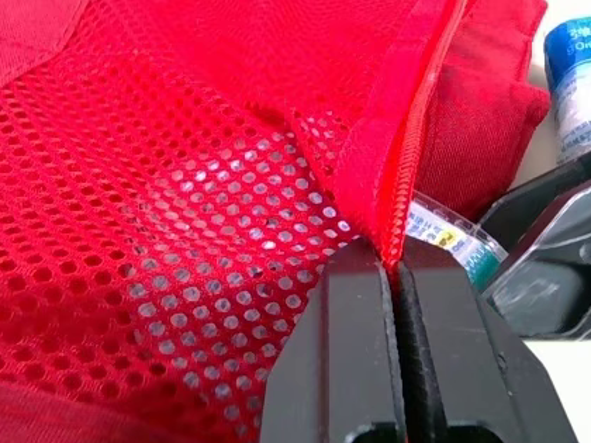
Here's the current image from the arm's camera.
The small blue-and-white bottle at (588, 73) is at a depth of 19.4 cm.
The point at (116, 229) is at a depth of 10.9 cm.
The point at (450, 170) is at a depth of 16.0 cm.
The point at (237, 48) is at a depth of 15.4 cm.
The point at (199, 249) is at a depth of 10.9 cm.
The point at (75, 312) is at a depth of 9.5 cm.
